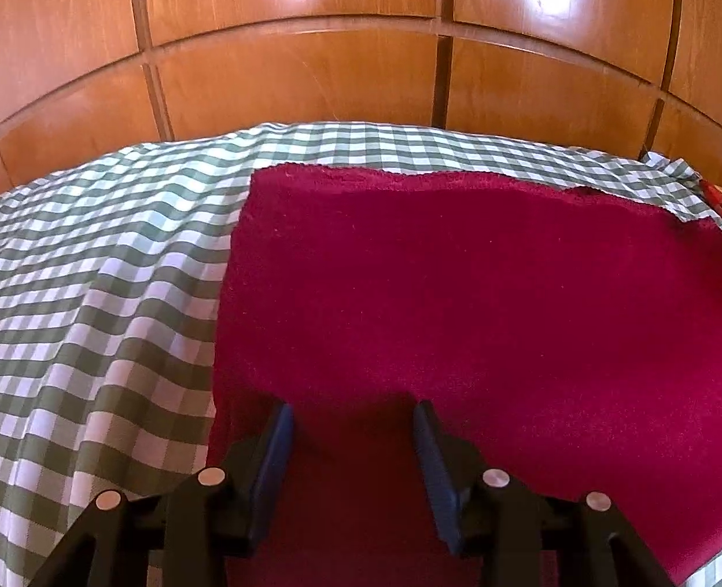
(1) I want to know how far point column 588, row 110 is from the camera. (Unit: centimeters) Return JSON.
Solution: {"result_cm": 43.4}
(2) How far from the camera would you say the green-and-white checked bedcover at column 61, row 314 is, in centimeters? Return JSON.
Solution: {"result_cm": 20.3}
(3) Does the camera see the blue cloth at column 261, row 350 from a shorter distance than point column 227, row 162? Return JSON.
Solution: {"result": null}
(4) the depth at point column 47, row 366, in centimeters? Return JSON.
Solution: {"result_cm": 16.9}
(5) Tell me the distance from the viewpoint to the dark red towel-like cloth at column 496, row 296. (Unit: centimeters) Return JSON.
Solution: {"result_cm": 15.9}
